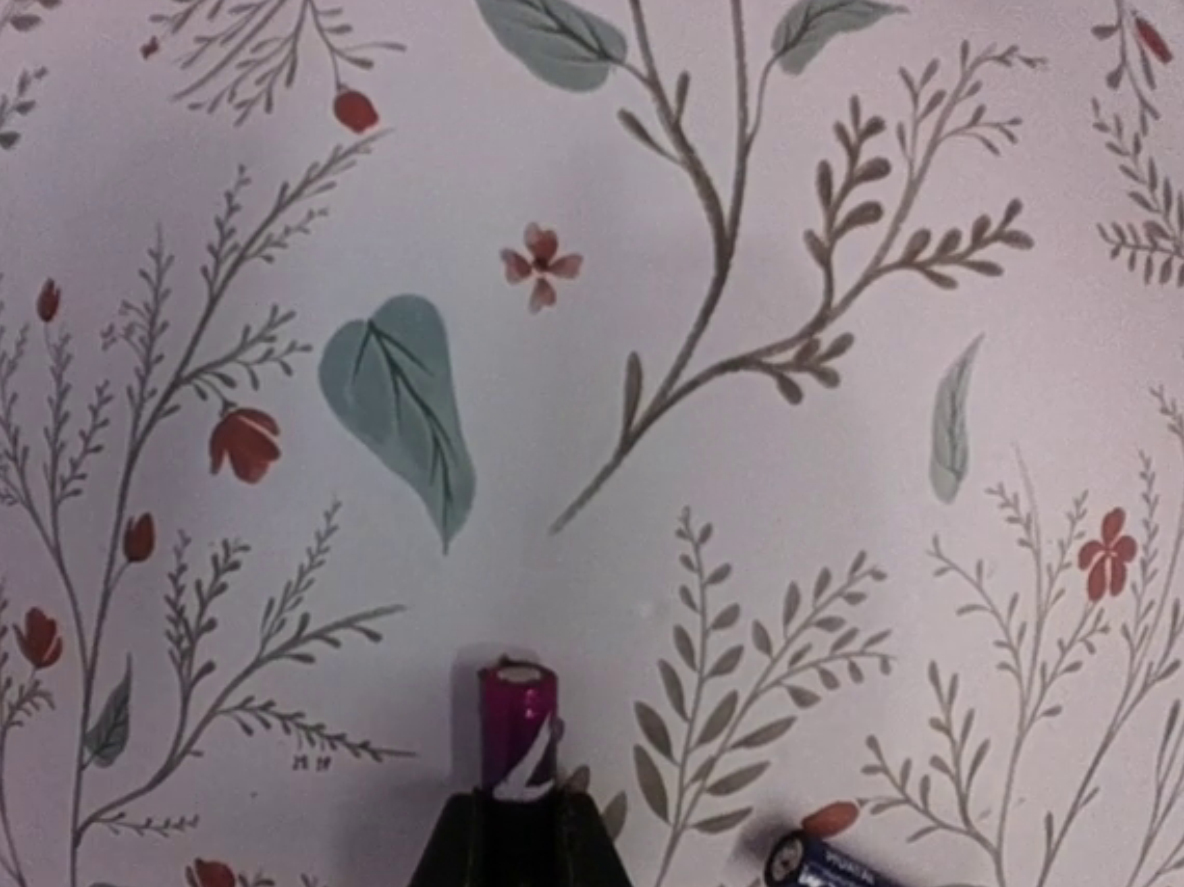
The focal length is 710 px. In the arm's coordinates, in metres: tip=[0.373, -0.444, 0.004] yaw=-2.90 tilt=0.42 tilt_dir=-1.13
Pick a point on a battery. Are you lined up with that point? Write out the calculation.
Battery: at (806, 871)
Where the gripper would land: (519, 827)
Gap right in the picture ≈ 0.042 m
Gap up in the picture ≈ -0.005 m
Picture right, in the arm's axes = (cos(yaw), sin(yaw)) = (cos(-2.90), sin(-2.90)) = (-0.971, -0.239)
Picture up, in the arm's axes = (-sin(yaw), cos(yaw)) = (0.239, -0.971)
Move = gap right * picture right + gap up * picture up = 0.042 * (-0.971, -0.239) + (-0.005) * (0.239, -0.971) = (-0.042, -0.005) m
New position = tip + move = (0.373, -0.444) + (-0.042, -0.005) = (0.331, -0.449) m
Distance to move = sqrt((-0.042)^2 + (-0.005)^2) = 0.042 m
Lined up (within 0.02 m)? 0.042 >= 0.02, so no
